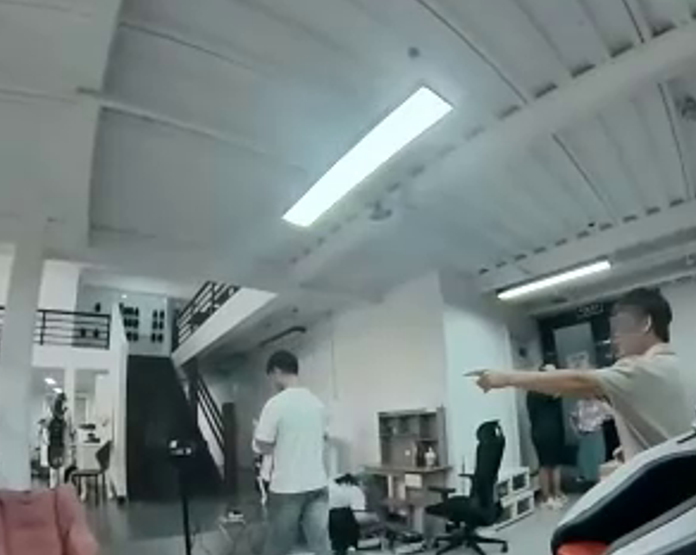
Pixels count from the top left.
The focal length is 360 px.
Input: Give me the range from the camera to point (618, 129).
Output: That's 79.7 in.
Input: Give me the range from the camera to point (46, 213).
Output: That's 93.9 in.
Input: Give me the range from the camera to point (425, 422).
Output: That's 135.7 in.
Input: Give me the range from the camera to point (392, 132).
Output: That's 64.4 in.
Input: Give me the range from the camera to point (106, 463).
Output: That's 131.1 in.
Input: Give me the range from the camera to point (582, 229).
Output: That's 125.1 in.
